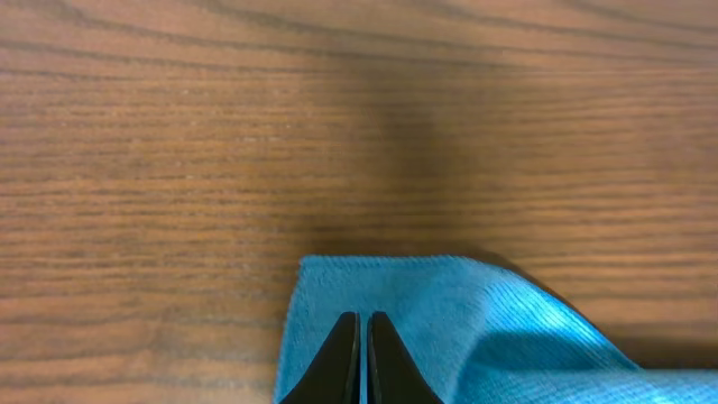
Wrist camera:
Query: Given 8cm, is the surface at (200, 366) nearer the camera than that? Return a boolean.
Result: False
